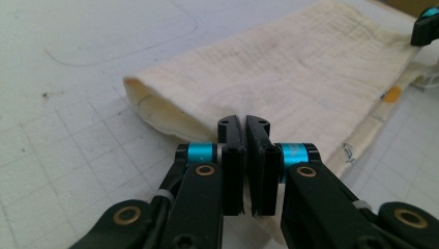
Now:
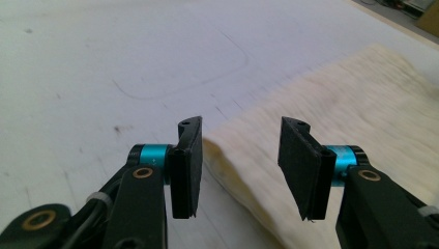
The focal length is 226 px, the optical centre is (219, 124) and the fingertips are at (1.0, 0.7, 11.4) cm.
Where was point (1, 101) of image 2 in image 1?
out of view
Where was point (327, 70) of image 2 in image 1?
[272, 21]
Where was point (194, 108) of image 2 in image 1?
[134, 72]
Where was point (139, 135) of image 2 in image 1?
[70, 100]
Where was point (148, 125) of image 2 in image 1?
[82, 90]
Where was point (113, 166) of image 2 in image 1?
[37, 132]
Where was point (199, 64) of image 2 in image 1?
[144, 32]
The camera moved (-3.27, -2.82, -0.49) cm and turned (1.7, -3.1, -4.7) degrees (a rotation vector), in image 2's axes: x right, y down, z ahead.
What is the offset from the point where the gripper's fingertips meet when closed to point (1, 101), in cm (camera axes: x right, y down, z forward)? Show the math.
Same point in image 1: out of view, so can't triangulate
Depth by eye ≈ 16.4 cm
Right of the camera ≈ -16.0 cm
Down from the camera ≈ -1.7 cm
From the fingertips = (right, down, depth) − fingertips = (-16.0, -1.7, 16.4) − (1.0, 0.7, 11.4) = (-17.0, -2.4, 5.0) cm
Between the fingers? no
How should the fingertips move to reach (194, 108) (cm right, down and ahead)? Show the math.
Same point in image 1: (134, 72)
Lens distortion: small
Corrected for the turn = (134, 72) rotated by (-1.7, 3.1, 4.7) degrees = (152, 74)
Shift in x = 152 − 194 = -42 px
Pixels from centre = 152 − 219 = -67 px
Depth = (focal length × move right − pixels from centre × move ahead) ÷ shift = (226 × (-3.27) − (-67) × (-0.49)) ÷ (-42) = (-739.02 − 32.83) ÷ (-42) = -771.85 ÷ (-42) = 18.4 cm
Right of the camera = (x − centre x) × depth ÷ focal length = (194 − 219) × 18.4 ÷ 226 = -2.0 cm
Down from the camera = (y − centre y) × depth ÷ focal length = (108 − 124) × 18.4 ÷ 226 = -1.3 cm
From the fingertips = (right, down, depth) − fingertips = (-2.0, -1.3, 18.4) − (1.0, 0.7, 11.4) = (-3.0, -2.0, 7.0) cm
Between the fingers? no
